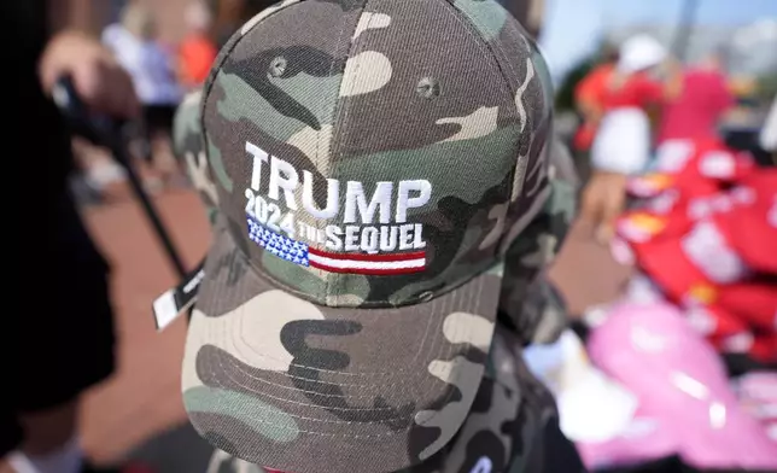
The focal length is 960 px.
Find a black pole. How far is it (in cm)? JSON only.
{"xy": [121, 155], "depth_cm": 205.8}
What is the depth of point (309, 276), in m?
1.642
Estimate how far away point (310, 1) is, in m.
1.600
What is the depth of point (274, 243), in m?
1.640
